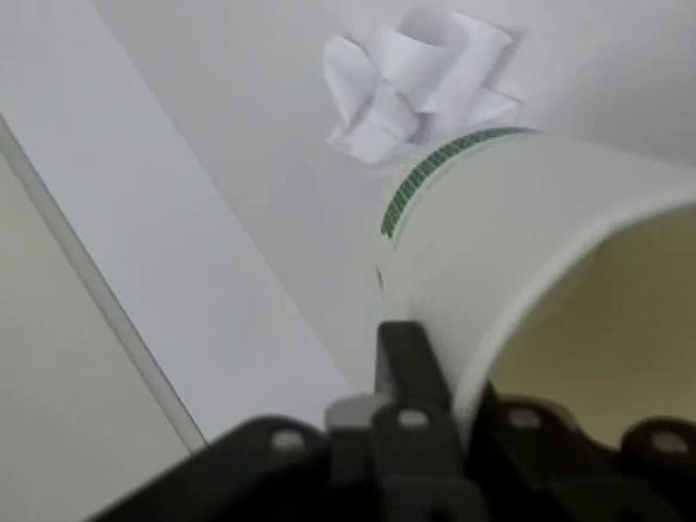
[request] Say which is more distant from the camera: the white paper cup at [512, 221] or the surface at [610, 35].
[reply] The surface at [610, 35].
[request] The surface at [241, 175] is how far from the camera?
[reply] 51.6 cm.
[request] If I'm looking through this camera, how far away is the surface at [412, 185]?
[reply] 22.4 cm.
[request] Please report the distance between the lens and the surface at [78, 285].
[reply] 56.6 cm.
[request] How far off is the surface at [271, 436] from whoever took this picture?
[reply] 11.9 cm.
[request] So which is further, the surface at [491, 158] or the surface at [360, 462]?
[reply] The surface at [491, 158].
